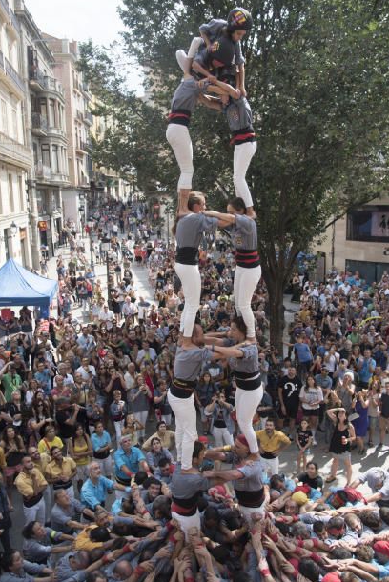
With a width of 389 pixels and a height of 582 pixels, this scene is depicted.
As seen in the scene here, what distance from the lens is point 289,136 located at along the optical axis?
1099cm

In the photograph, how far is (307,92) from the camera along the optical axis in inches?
420

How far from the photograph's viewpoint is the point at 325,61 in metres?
10.4

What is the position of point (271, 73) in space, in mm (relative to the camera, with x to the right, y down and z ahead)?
(1692, -4797, 11121)

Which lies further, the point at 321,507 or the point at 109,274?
the point at 109,274

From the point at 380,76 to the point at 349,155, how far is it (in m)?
1.73

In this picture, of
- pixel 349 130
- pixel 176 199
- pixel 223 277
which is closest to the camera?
pixel 349 130

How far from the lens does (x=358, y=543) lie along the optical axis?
623cm

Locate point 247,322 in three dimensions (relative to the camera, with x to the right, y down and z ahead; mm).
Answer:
(642, 380, 6187)

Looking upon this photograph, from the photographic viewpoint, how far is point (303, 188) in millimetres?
12743

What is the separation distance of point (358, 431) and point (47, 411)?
5864 mm

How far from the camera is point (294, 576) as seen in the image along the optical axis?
585 cm

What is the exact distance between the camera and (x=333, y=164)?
11.5 m

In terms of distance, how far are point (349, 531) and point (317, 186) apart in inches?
335

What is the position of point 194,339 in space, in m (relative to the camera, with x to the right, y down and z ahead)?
(0.01, 0.57, 5.97)

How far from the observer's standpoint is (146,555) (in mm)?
6116

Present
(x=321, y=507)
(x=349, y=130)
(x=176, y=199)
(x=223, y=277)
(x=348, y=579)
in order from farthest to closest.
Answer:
(x=223, y=277)
(x=176, y=199)
(x=349, y=130)
(x=321, y=507)
(x=348, y=579)

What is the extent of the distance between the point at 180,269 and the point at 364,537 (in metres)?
4.06

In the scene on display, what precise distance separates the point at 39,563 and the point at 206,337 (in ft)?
10.9

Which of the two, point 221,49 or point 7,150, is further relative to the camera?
point 7,150

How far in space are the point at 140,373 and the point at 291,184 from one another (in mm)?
6063

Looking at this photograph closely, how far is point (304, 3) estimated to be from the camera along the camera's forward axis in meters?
11.6

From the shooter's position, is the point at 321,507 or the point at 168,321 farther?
the point at 168,321
